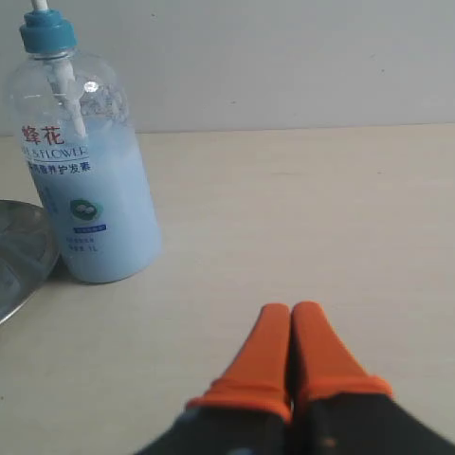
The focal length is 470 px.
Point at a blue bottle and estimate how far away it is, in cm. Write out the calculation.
Pixel: (92, 203)
Edge pixels: (25, 158), (130, 121)
Size in pixels = √((130 − 25)² + (158 − 121)²) = 111 px
Physical size ≈ 8.2 cm
Distance = focal length × physical size ÷ size in pixels = 470 × 8.2 ÷ 111 = 34.7 cm
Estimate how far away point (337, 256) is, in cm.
43.6
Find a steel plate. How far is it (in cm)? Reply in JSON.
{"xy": [11, 257], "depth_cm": 44.9}
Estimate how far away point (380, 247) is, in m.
0.444
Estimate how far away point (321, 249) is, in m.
0.445
